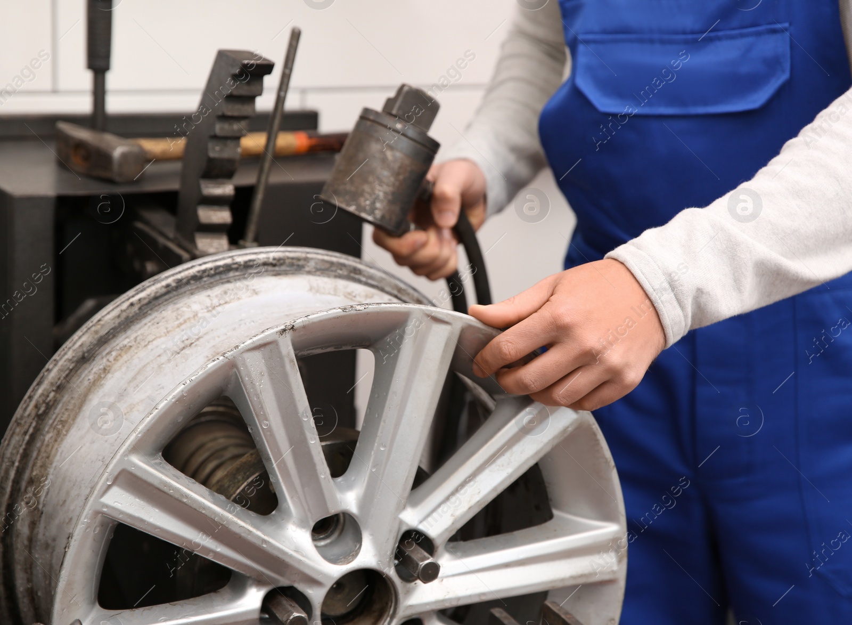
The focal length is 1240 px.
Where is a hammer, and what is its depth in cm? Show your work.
Pixel: (146, 150)
Opposite edges: (56, 153), (345, 140)
Apparent size = sqrt((345 - 56)**2 + (153 - 140)**2) = 289 px
Physical size ~ 28.7 cm
Depth = focal length * physical size / apparent size = 1240 * 28.7 / 289 = 123.1 cm
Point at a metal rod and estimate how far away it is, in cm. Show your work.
Pixel: (271, 140)
Opposite edges: (247, 246), (296, 26)
Apparent size = sqrt((296 - 247)**2 + (246 - 26)**2) = 225 px
Physical size ~ 21.1 cm
Depth = focal length * physical size / apparent size = 1240 * 21.1 / 225 = 116.3 cm
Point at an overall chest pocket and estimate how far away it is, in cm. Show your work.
Pixel: (682, 70)
Opposite edges: (573, 76), (788, 65)
Apparent size = sqrt((788 - 573)**2 + (76 - 65)**2) = 215 px
Physical size ~ 19.4 cm
Depth = focal length * physical size / apparent size = 1240 * 19.4 / 215 = 111.9 cm
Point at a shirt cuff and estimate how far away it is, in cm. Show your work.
Pixel: (654, 289)
Opposite edges: (624, 243), (682, 336)
Apparent size = sqrt((682 - 624)**2 + (336 - 243)**2) = 110 px
Physical size ~ 8.3 cm
Depth = focal length * physical size / apparent size = 1240 * 8.3 / 110 = 93.6 cm
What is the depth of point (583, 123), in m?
1.17
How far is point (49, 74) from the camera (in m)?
1.44
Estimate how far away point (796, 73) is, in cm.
107.8
